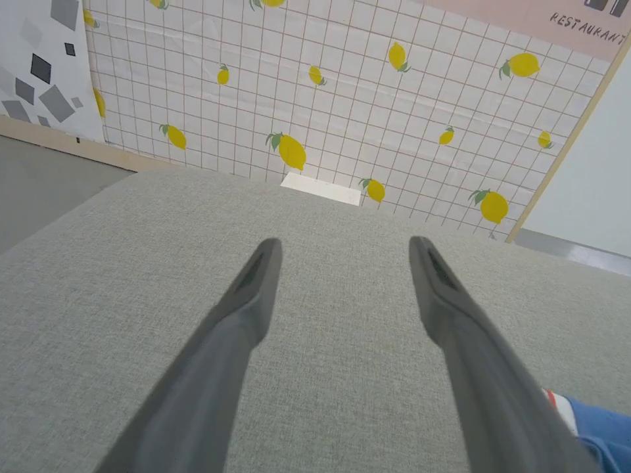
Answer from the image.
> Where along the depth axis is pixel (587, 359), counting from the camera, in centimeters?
25.7 cm
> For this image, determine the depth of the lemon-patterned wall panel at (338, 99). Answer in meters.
0.802 m
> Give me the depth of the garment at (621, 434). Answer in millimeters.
187 mm
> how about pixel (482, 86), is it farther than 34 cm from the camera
Yes
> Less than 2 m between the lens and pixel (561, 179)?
Yes
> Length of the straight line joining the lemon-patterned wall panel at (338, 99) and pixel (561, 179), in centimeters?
77.5 cm
